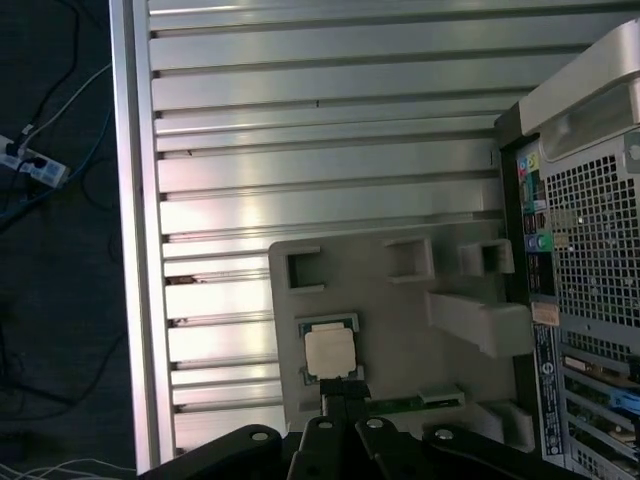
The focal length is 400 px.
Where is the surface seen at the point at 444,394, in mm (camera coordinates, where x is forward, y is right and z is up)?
(344, 109, -131)

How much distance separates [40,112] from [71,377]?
810 mm

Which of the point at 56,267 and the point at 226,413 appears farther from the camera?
the point at 56,267

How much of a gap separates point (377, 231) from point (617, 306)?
18.9cm

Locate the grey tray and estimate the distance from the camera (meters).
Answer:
[401,320], 0.367 meters

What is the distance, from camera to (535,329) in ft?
1.176

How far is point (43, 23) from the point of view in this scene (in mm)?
1210

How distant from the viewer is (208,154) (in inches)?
14.83

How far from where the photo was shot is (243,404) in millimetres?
367

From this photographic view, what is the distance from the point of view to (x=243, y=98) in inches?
14.88

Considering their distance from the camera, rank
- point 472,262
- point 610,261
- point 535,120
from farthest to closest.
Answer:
point 472,262 > point 535,120 > point 610,261

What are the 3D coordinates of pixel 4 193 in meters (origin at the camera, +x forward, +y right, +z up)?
(1.145, -0.924, 0.151)

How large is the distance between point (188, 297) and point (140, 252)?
0.204 ft

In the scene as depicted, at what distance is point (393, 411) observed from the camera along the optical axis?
0.345 meters

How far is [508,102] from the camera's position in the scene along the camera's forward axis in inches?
15.15

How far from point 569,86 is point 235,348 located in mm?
337

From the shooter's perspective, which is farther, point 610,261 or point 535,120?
point 535,120

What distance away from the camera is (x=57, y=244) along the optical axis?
1.179 meters
